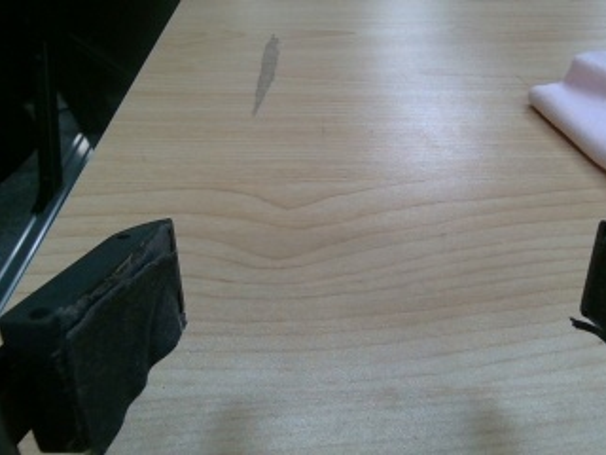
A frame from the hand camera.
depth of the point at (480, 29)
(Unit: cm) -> 26
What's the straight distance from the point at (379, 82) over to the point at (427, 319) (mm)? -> 146
